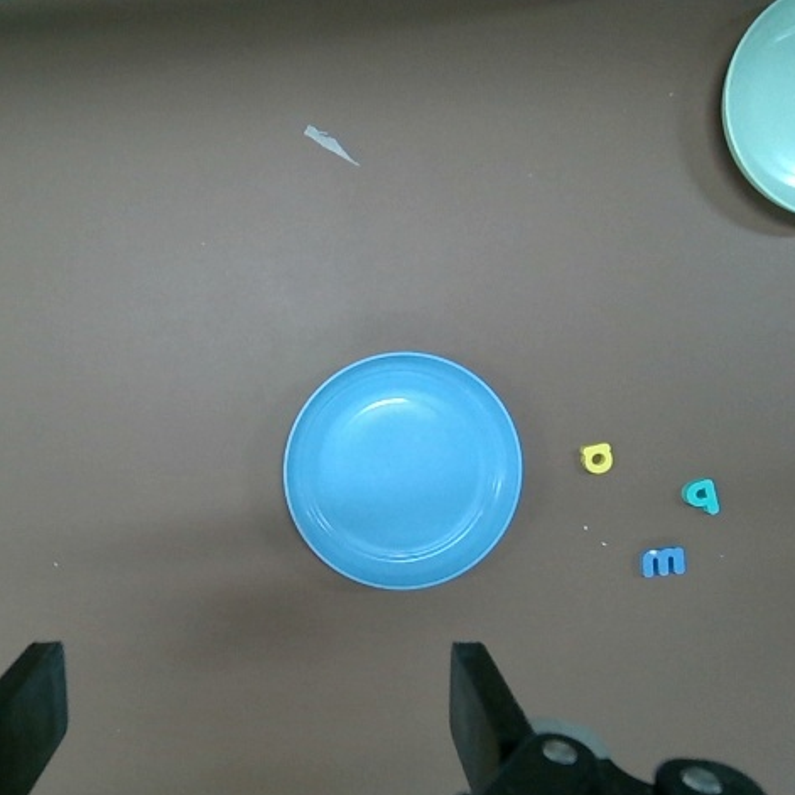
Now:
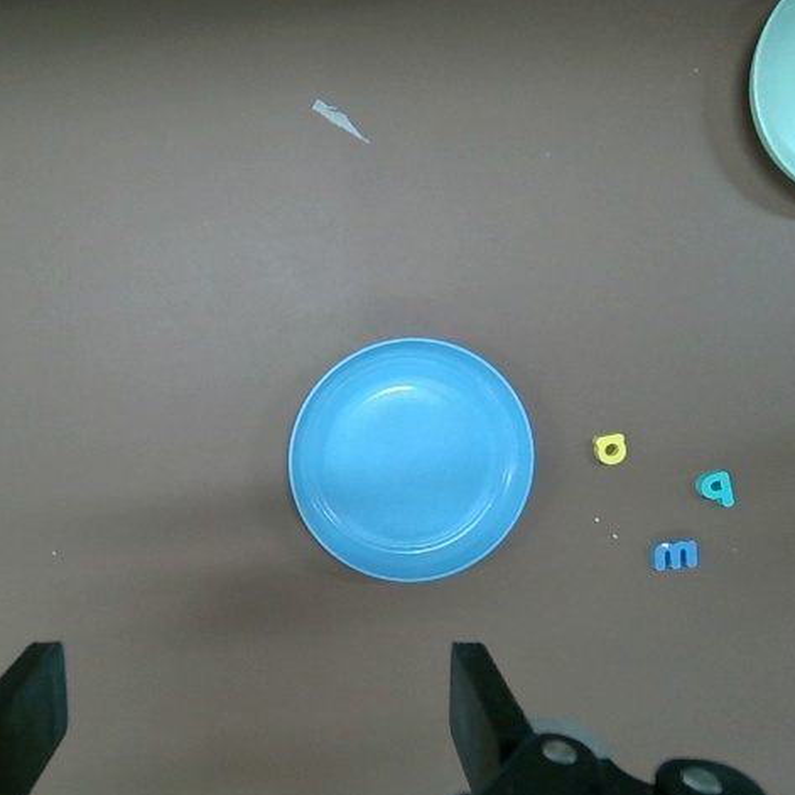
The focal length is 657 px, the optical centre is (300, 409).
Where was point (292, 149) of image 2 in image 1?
[285, 172]
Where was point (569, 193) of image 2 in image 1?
[552, 211]
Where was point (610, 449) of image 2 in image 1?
[596, 459]
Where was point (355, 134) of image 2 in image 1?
[345, 157]
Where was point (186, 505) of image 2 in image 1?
[185, 516]
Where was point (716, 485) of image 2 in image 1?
[701, 493]
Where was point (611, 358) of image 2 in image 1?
[596, 370]
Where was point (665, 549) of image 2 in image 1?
[653, 556]
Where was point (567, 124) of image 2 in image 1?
[549, 145]
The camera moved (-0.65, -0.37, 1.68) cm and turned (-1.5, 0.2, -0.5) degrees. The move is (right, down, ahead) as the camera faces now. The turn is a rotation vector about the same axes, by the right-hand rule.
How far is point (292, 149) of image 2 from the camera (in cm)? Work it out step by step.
In image 1: (285, 172)
Lens distortion: small
Corrected for the turn = (285, 172) rotated by (1.5, -0.2, 0.5) degrees = (285, 152)
Shift in x = 285 - 292 = -7 px, too small to triangulate
Depth ≈ 52.8 cm
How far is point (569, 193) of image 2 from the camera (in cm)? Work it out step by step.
In image 1: (552, 211)
Lens distortion: small
Corrected for the turn = (552, 211) rotated by (1.5, -0.2, 0.5) degrees = (553, 195)
Shift in x = 553 - 569 = -16 px
Pixels from centre = 553 - 300 = 253 px
Depth = (focal length * move right - pixels from centre * move ahead) / shift = (657 * (-0.65) - 253 * 1.68) / (-16) = (-427.05 - 425.04) / (-16) = -852.09 / (-16) = 53.3 cm
